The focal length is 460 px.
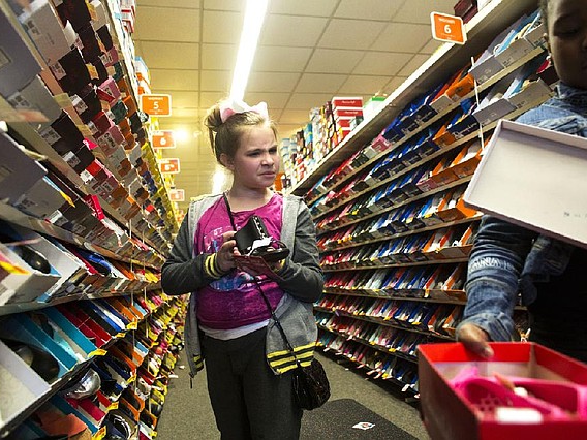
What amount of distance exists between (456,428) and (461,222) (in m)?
2.30

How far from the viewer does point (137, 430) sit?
8.31 ft

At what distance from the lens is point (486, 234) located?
851mm

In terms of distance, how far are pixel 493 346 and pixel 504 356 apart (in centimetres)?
2

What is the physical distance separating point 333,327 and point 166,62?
4075mm

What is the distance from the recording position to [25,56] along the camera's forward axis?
0.79 m

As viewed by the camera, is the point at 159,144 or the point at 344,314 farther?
the point at 344,314

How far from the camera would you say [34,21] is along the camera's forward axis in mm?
993

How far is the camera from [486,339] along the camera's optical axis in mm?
696

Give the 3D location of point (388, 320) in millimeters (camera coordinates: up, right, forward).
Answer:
(-815, 766, 3670)

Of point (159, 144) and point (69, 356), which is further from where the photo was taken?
point (159, 144)

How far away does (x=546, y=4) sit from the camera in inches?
34.4

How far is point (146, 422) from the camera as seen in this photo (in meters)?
3.13

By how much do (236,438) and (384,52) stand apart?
19.0ft

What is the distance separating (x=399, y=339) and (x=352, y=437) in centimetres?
107

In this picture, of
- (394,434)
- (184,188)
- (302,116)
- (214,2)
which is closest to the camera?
(394,434)

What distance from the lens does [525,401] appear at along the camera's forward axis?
0.51m

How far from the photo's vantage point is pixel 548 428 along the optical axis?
40cm

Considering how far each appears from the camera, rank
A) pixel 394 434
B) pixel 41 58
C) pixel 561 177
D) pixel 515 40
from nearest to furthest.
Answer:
pixel 561 177 < pixel 41 58 < pixel 515 40 < pixel 394 434

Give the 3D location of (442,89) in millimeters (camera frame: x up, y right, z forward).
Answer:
(787, 900, 2722)

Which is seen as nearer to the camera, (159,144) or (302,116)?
(159,144)

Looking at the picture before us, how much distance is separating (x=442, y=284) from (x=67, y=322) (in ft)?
6.92

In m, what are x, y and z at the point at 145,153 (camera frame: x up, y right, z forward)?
(0.43, -0.96, 3.00)
